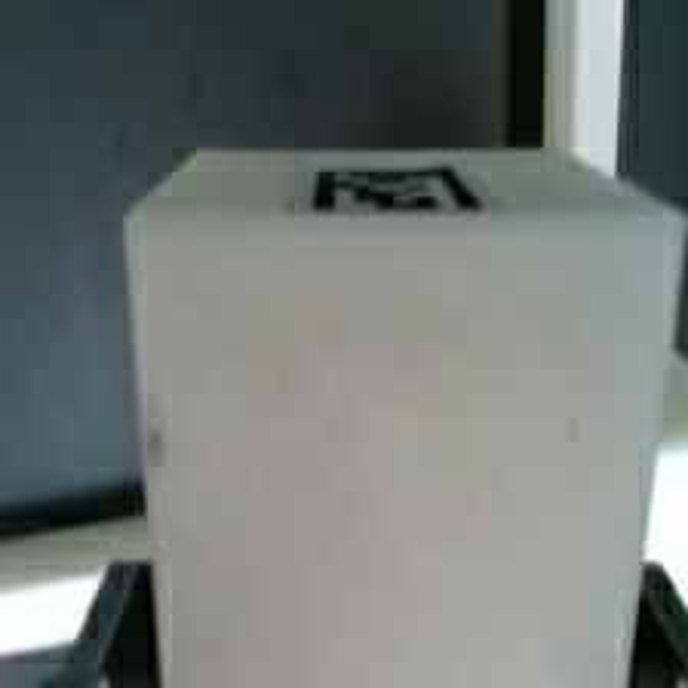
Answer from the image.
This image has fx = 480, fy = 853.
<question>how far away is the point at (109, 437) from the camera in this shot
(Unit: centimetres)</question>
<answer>25.7cm</answer>
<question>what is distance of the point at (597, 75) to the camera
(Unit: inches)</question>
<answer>8.4in</answer>
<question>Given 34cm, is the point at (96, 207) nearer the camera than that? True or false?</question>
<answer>True</answer>
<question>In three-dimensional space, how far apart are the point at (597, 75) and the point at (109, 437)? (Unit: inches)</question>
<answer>10.1in</answer>
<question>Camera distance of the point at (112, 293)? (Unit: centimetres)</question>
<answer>24.4cm</answer>
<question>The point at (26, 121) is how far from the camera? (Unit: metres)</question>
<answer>0.226m</answer>
